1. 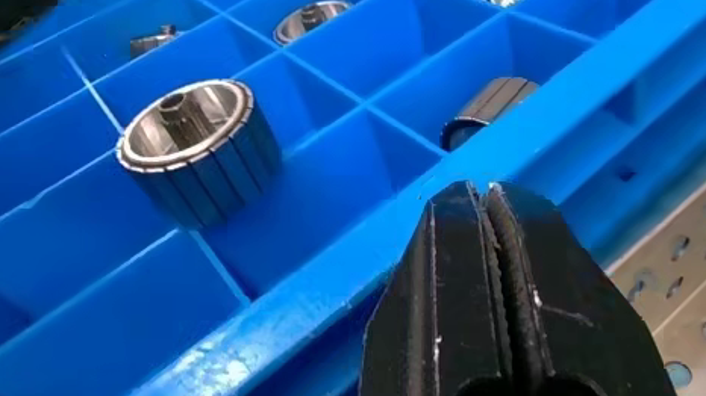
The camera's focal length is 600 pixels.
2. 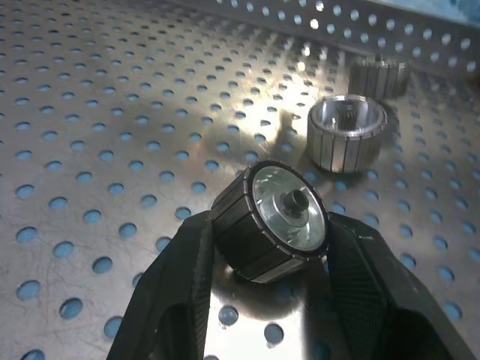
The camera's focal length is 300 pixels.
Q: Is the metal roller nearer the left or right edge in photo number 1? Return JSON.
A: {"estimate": "left"}
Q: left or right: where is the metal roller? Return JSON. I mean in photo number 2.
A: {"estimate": "right"}
